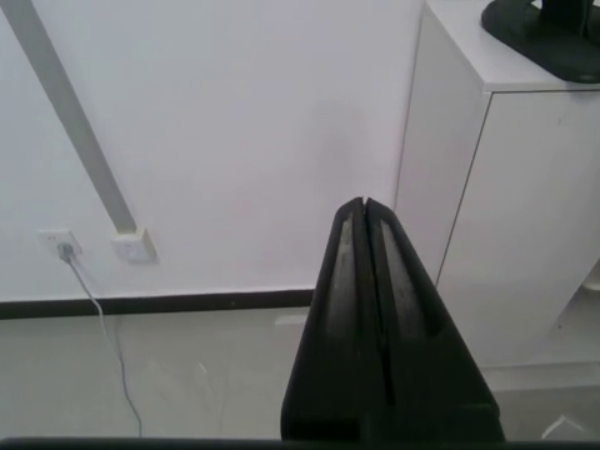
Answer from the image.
Compute the depth of point column 286, row 260 in camera coordinates. Answer in centimeters. Number only.
=> 86.9
Checking: how far is point column 281, row 199 from my camera right now, in centimeters? Number only.
=> 75.2
distance from camera to point column 181, row 48, in centimeters? Number only.
=> 57.1
Depth comparison between point column 115, row 63 and point column 4, row 224: which is farther?
=> point column 4, row 224
